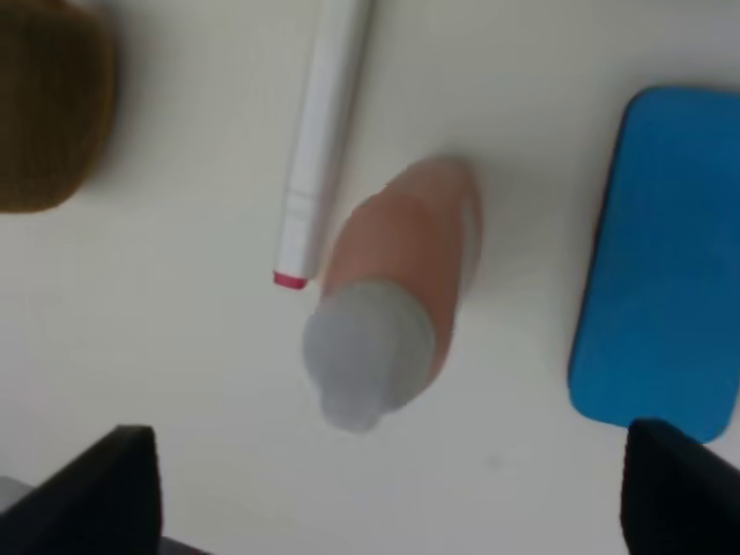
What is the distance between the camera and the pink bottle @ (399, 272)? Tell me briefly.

15.7 cm.

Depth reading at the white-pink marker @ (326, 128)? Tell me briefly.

It's roughly 23.6 cm from the lens.

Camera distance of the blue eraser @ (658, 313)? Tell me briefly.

Depth: 22.0 cm.

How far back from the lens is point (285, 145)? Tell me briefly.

The depth is 25.3 cm.

